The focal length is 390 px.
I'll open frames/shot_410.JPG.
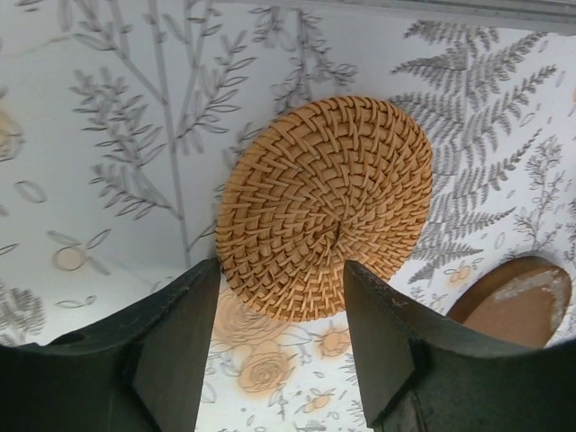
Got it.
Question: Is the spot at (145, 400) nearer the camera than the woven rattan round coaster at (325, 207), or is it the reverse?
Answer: When the spot at (145, 400) and the woven rattan round coaster at (325, 207) are compared by distance to the camera, the closer is the spot at (145, 400).

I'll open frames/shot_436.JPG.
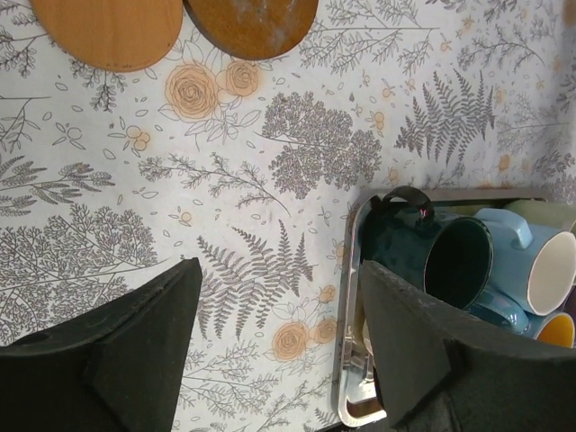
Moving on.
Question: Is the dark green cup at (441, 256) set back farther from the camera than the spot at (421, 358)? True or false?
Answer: True

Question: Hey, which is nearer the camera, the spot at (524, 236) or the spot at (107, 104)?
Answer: Looking at the spot at (524, 236) and the spot at (107, 104), the camera sits closer to the spot at (107, 104).

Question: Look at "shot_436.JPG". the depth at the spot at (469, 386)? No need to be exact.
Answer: Measured from the camera, the spot at (469, 386) is 0.06 metres away.

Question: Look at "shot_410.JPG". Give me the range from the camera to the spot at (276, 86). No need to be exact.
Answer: The estimated depth of the spot at (276, 86) from the camera is 0.13 metres.

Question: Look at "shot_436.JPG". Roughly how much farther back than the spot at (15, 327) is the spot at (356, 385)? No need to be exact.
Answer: Along the optical axis, the spot at (356, 385) is offset behind the spot at (15, 327) by 0.17 metres.

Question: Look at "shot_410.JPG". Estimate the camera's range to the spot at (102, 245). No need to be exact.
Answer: From the lens, the spot at (102, 245) is about 0.13 metres away.

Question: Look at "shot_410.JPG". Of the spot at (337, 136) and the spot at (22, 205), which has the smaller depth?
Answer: Between the spot at (337, 136) and the spot at (22, 205), the one more in the foreground is the spot at (22, 205).

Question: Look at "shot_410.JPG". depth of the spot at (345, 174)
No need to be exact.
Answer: The camera is separated from the spot at (345, 174) by 0.15 metres.

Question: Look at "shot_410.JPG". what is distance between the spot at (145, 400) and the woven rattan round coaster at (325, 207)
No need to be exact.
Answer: The actual distance between the spot at (145, 400) and the woven rattan round coaster at (325, 207) is close to 0.10 metres.

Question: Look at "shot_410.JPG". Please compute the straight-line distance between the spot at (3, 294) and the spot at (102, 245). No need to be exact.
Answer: In the real scene, the spot at (3, 294) and the spot at (102, 245) are separated by 0.03 metres, point to point.

